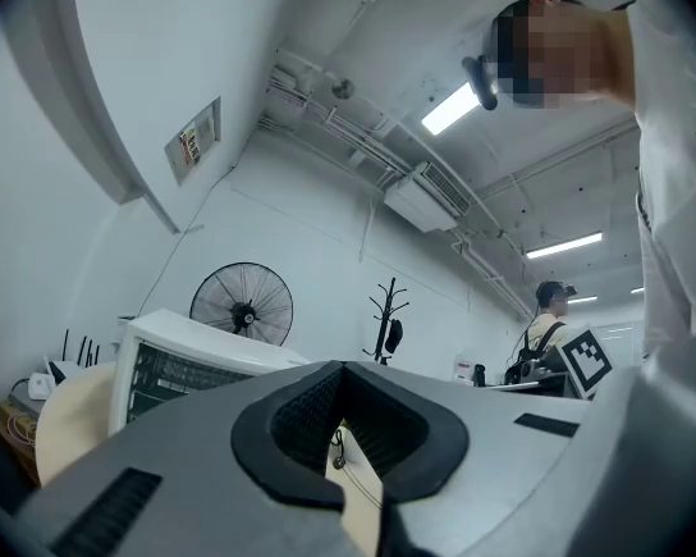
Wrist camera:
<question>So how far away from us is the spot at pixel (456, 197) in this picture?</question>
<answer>Depth: 2086 millimeters.</answer>
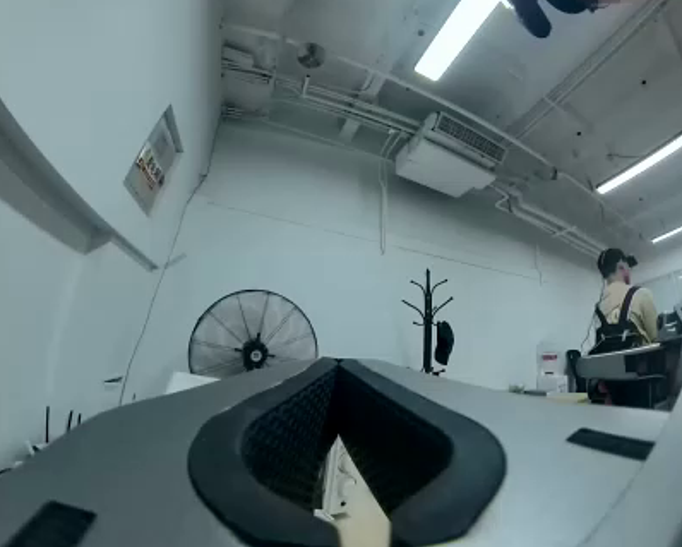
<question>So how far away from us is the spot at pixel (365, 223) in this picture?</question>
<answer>Depth: 2417 millimeters.</answer>
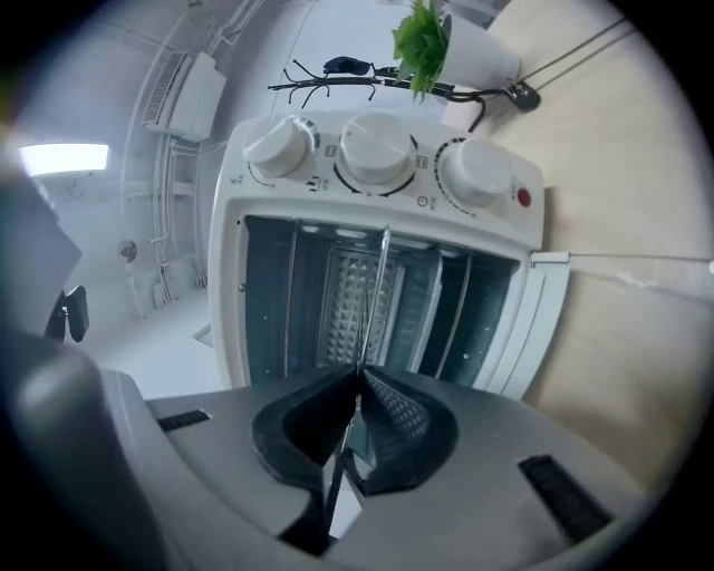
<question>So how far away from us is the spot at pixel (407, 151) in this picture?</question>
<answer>Depth: 70 millimeters.</answer>
